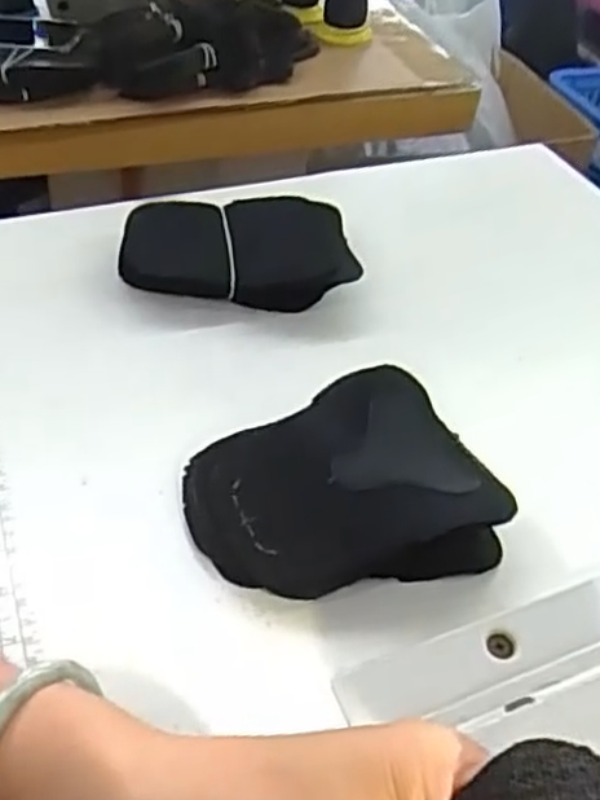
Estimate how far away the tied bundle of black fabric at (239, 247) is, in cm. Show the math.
Edges: (118, 265), (362, 265)
Real span ≈ 16.5 cm
Span in the image = 362 - 118 = 244 px
Focal length ≈ 840 px
Depth = focal length × real span / span in the image = 840 × 16.5 / 244 = 56.8 cm
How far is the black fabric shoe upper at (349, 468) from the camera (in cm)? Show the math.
Edges: (182, 493), (514, 495)
Real span ≈ 16.6 cm
Span in the image = √((514 - 182)² + (495 - 493)²) = 332 px
Depth = focal length × real span / span in the image = 840 × 16.6 / 332 = 42.0 cm
